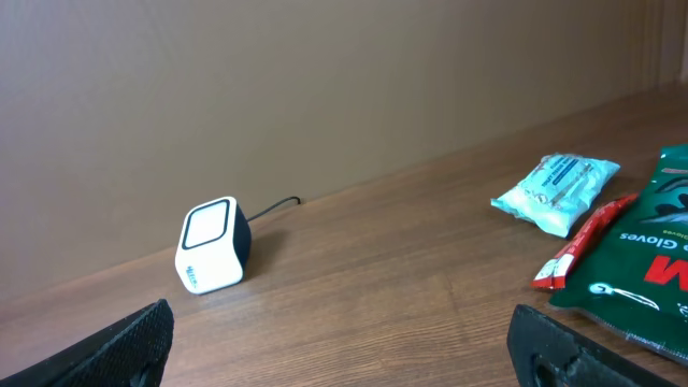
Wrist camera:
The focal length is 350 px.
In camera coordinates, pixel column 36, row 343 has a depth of 53.0 cm.
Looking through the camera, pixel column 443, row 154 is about 62.0 cm away.
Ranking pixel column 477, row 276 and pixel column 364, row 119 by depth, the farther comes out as pixel column 364, row 119.
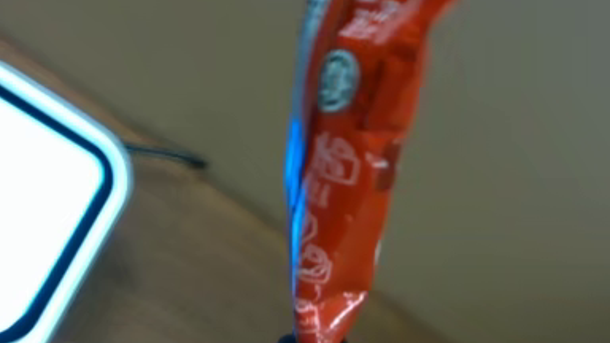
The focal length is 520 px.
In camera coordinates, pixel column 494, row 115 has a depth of 29.0 cm.
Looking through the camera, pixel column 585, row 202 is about 33.3 cm away.
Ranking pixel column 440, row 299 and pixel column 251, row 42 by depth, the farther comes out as pixel column 440, row 299.
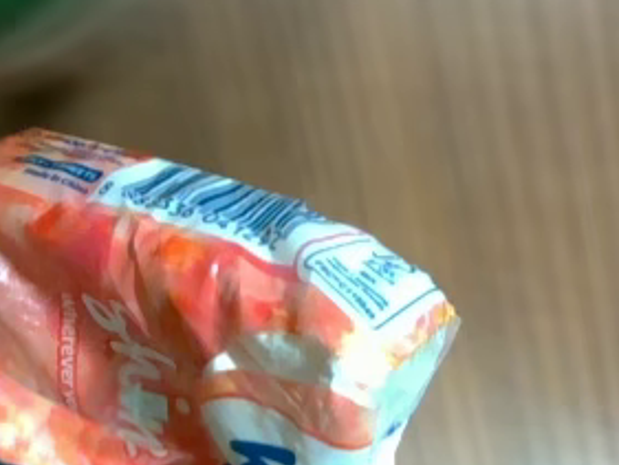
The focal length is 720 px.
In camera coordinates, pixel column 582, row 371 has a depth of 17.1 cm.
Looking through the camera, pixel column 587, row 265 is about 16.6 cm away.
